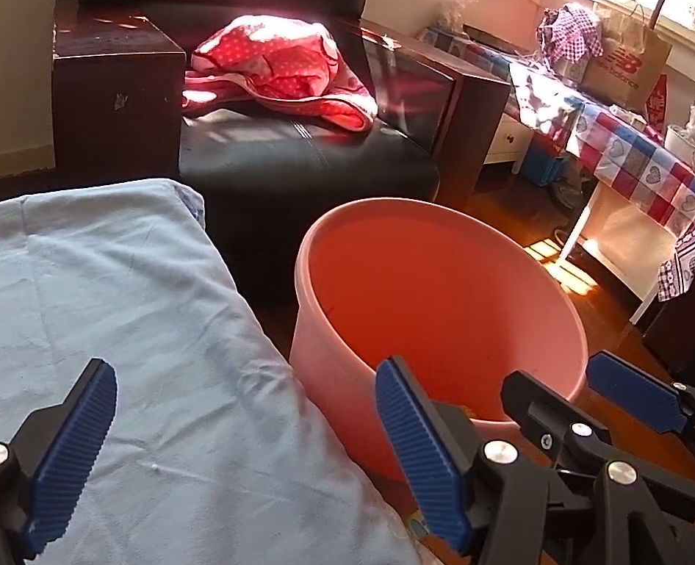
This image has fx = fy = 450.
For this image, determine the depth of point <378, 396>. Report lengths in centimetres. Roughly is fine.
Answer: approx. 12cm
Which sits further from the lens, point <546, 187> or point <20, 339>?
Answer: point <546, 187>
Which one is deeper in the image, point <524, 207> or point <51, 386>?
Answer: point <524, 207>
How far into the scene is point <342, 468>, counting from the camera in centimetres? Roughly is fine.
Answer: approx. 22cm
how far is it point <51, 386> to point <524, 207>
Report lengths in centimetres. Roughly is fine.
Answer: approx. 183cm
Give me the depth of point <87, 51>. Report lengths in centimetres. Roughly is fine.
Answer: approx. 46cm
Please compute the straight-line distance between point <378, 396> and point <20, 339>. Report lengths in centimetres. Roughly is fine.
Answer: approx. 23cm
